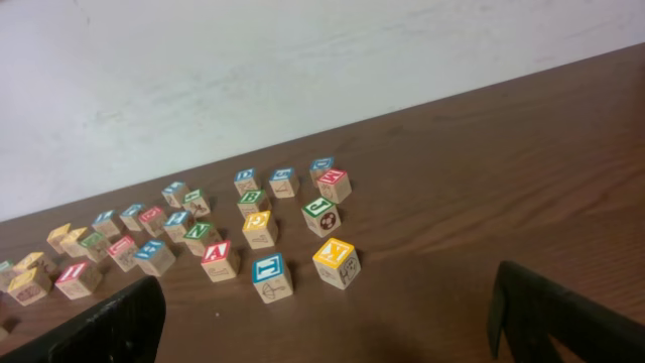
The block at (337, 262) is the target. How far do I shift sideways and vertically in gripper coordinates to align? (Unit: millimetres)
right 15 millimetres; down 117 millimetres

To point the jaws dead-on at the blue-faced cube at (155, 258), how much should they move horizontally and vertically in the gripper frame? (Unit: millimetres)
left 196 millimetres; down 174 millimetres

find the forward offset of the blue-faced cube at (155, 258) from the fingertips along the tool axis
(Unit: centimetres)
around 24 centimetres

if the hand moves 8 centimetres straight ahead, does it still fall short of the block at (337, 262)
yes

